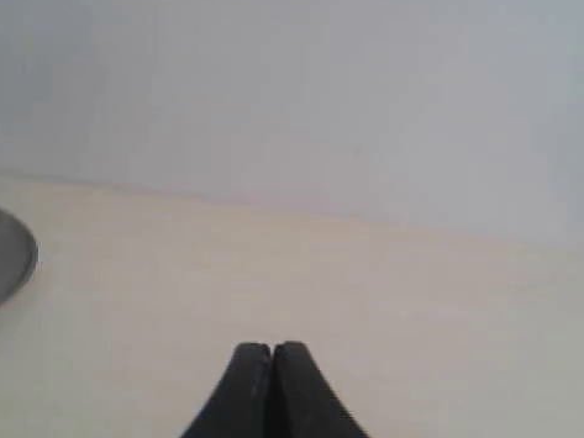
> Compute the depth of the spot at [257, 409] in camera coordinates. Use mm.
90 mm
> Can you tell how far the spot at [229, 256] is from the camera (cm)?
57.4 cm
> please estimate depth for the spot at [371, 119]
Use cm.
64.0 cm
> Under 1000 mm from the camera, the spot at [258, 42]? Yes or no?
Yes
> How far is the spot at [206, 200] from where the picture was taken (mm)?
679 mm
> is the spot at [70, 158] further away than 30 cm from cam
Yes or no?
Yes
